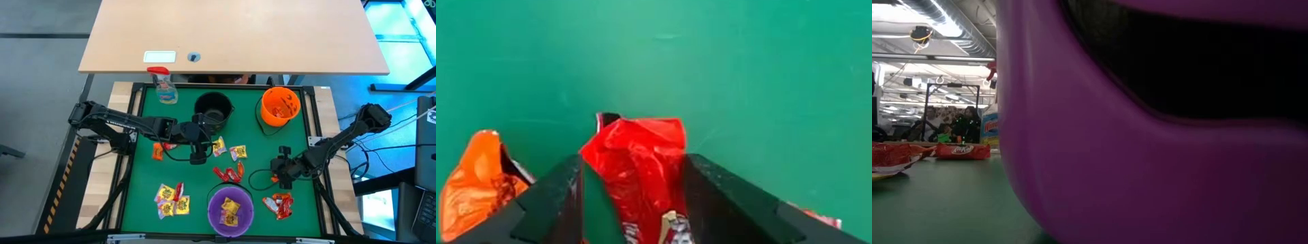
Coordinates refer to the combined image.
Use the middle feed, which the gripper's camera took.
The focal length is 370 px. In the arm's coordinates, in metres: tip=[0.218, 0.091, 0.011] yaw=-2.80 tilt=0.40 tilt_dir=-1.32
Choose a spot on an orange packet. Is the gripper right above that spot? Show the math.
Orange packet: pixel (472, 198)
Where the gripper would land: (634, 173)
Error right in the image ≈ -0.047 m
Error up in the image ≈ -0.008 m
Image right, in the arm's axes = (cos(yaw), sin(yaw)) = (cos(-2.80), sin(-2.80)) = (-0.942, -0.335)
Image up, in the arm's axes = (-sin(yaw), cos(yaw)) = (0.335, -0.942)
Move = error right × image right + error up × image up = -0.047 × (-0.942, -0.335) + (-0.008) × (0.335, -0.942) = (0.042, 0.023) m
Goal = tip + move = (0.218, 0.091) + (0.042, 0.023) = (0.260, 0.114) m
Distance to move = √(0.042² + 0.023²) = 0.048 m
Lined up (within 0.02 m)? 0.048 ≥ 0.02, so no
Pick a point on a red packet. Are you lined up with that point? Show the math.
Red packet: pixel (634, 153)
Where the gripper would land: (634, 173)
Error right in the image ≈ 0.000 m
Error up in the image ≈ 0.005 m
Image right, in the arm's axes = (cos(yaw), sin(yaw)) = (cos(-2.80), sin(-2.80)) = (-0.942, -0.335)
Image up, in the arm's axes = (-sin(yaw), cos(yaw)) = (0.335, -0.942)
Move = error right × image right + error up × image up = 0.000 × (-0.942, -0.335) + 0.005 × (0.335, -0.942) = (0.002, -0.005) m
Goal = tip + move = (0.218, 0.091) + (0.002, -0.005) = (0.220, 0.086) m
Distance to move = √(0.002² + (-0.005)²) = 0.005 m
Lined up (within 0.02 m)? 0.005 < 0.02, so yes
